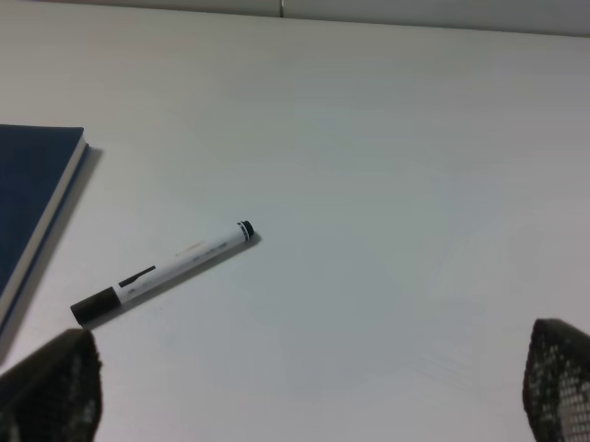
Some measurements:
Starting at the middle of the photo, does the path to the navy notebook head towards or away from the left border?
(1) towards (2) away from
1
Which vertical rule-of-thirds line is the navy notebook nearer to: left or right?
(1) right (2) left
2
